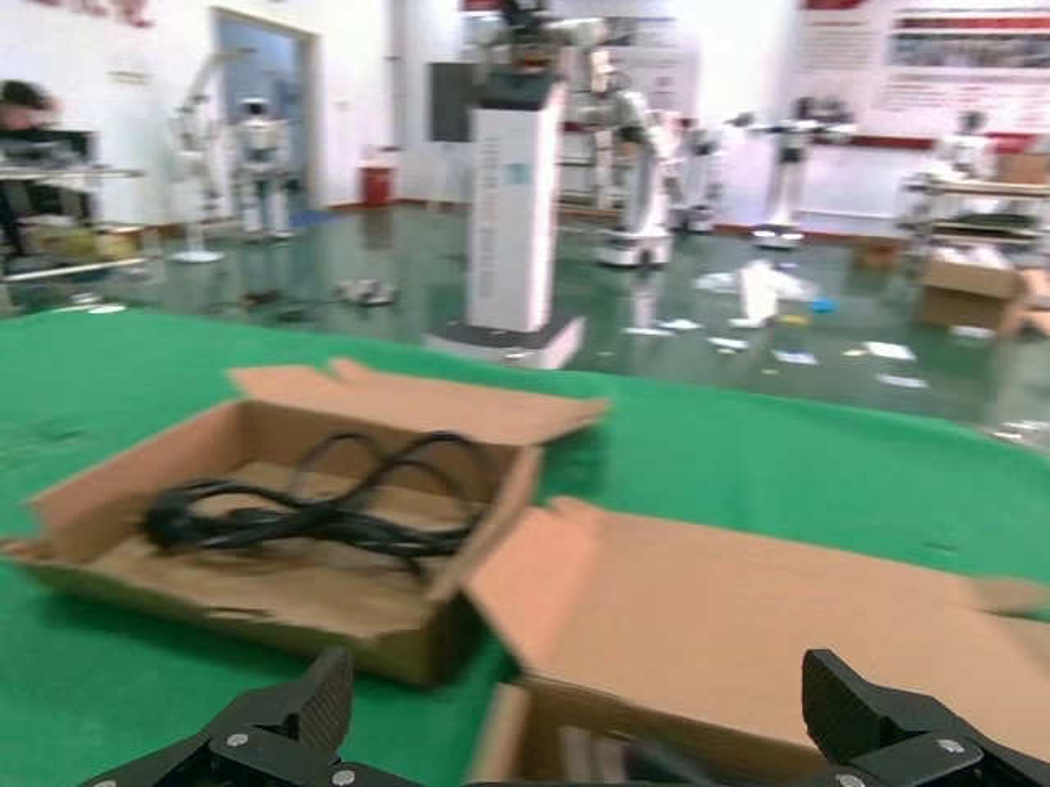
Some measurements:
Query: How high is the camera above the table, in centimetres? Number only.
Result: 25
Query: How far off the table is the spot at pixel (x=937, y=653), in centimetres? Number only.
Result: 2
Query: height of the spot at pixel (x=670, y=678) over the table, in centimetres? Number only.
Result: 4
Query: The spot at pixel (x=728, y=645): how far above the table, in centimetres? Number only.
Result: 3
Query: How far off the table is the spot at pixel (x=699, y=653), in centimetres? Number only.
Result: 4
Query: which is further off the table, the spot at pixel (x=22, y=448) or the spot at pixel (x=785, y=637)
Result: spot at pixel (x=785, y=637)
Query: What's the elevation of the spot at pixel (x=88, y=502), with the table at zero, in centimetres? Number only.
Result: 4
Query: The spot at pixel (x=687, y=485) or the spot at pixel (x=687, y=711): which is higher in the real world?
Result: spot at pixel (x=687, y=711)
